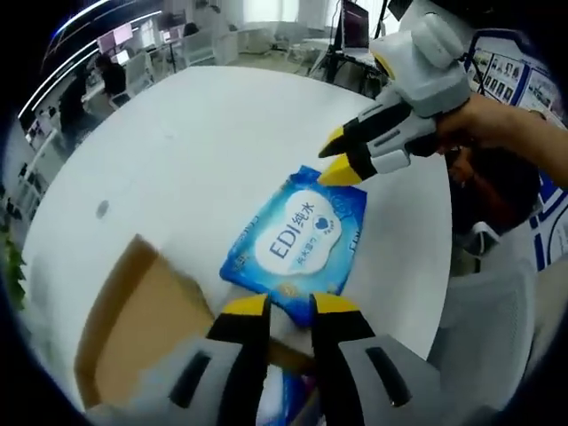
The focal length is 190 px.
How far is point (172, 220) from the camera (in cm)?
23.2
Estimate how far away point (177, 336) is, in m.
0.142
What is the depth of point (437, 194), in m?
0.296
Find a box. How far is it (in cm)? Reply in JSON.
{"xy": [145, 299], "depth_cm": 15.5}
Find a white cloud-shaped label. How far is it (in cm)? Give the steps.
Position in the image: (293, 246)
Edge pixels: (280, 222), (326, 259)
Span in the image = √((326 - 280)² + (259 - 222)²) = 59 px
Real span ≈ 6.3 cm
Depth = focal length × real span / span in the image = 190 × 6.3 / 59 = 20.3 cm
